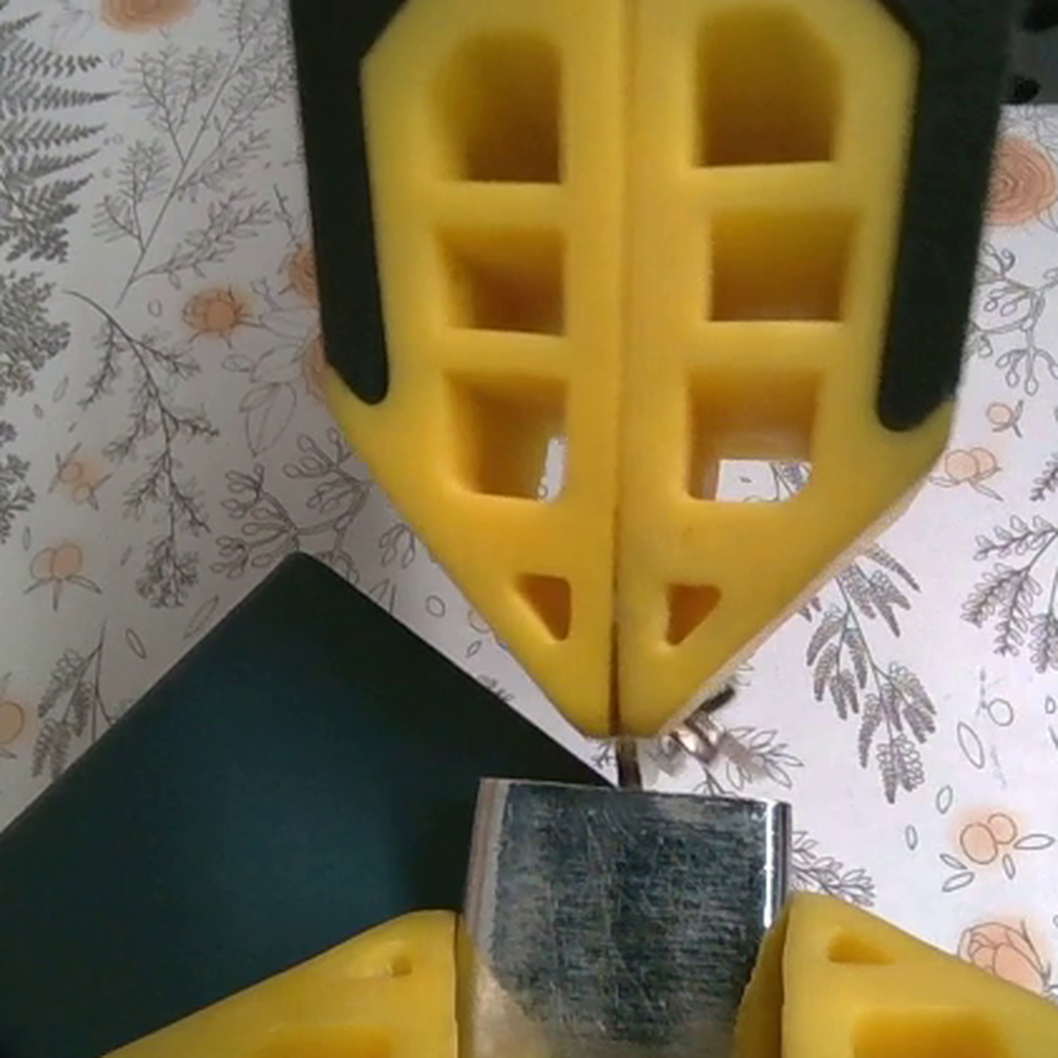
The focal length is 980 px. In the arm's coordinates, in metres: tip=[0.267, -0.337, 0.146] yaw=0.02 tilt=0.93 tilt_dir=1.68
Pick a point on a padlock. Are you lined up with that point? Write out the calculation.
Padlock: at (627, 905)
Going straight down, the gripper lands at: (615, 962)
Gap right in the image ≈ 0.002 m
Gap up in the image ≈ 0.003 m
Image right, in the arm's axes = (cos(yaw), sin(yaw)) = (cos(0.02), sin(0.02)) = (1.000, 0.020)
Image up, in the arm's axes = (-sin(yaw), cos(yaw)) = (-0.020, 1.000)
Move = gap right × image right + gap up × image up = 0.002 × (1.000, 0.020) + 0.003 × (-0.020, 1.000) = (0.002, 0.003) m
New position = tip + move = (0.267, -0.337) + (0.002, 0.003) = (0.269, -0.334) m
Length of the move = √(0.002² + 0.003²) = 0.004 m
Lined up (within 0.02 m)? 0.004 < 0.02, so yes
